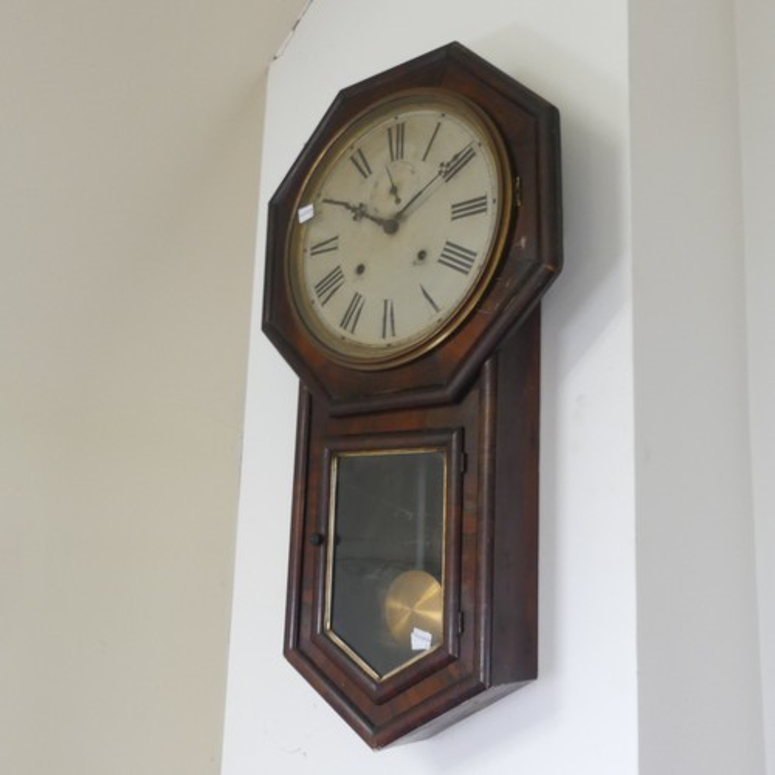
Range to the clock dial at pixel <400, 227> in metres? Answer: 1.44 m
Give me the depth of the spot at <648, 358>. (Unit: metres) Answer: 1.35 m
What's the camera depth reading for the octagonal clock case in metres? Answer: 1.37 m
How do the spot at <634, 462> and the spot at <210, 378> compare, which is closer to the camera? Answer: the spot at <634, 462>
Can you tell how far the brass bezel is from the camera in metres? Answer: 1.33 m
